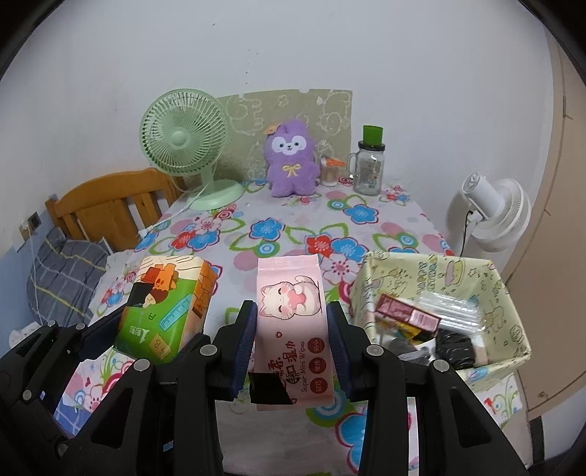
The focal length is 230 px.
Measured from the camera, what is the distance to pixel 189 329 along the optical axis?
0.108m

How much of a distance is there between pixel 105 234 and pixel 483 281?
1254 millimetres

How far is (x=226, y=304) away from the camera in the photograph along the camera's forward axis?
1.059 feet

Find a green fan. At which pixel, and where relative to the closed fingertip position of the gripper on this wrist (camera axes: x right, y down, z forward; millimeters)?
(187, 147), offset (-225, -261, 284)

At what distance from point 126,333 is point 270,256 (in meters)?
0.310

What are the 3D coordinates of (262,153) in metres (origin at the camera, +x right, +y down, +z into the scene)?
(-0.087, -0.298, 0.646)

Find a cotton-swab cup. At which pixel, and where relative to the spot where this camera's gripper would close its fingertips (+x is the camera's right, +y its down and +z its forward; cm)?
(330, 172), offset (10.7, -25.5, 46.7)

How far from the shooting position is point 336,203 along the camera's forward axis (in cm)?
54.1

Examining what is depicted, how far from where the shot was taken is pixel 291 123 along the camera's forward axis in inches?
22.39

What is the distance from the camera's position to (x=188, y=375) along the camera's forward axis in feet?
0.201

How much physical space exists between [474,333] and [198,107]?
1.991 feet

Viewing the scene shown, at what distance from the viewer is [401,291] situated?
0.265 metres

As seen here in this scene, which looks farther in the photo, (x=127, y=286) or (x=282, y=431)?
(x=127, y=286)

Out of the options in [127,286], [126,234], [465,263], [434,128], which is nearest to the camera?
[465,263]

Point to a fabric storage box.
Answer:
(509,306)

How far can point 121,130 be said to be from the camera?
543 mm

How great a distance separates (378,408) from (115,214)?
1.033 m

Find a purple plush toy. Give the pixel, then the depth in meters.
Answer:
(291, 159), 0.541 meters

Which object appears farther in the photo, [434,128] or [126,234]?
[126,234]

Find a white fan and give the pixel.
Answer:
(494, 212)

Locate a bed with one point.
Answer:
[92,205]

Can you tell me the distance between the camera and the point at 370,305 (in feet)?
0.627

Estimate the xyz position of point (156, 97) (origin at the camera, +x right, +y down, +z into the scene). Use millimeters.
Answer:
(-425, -484, 496)
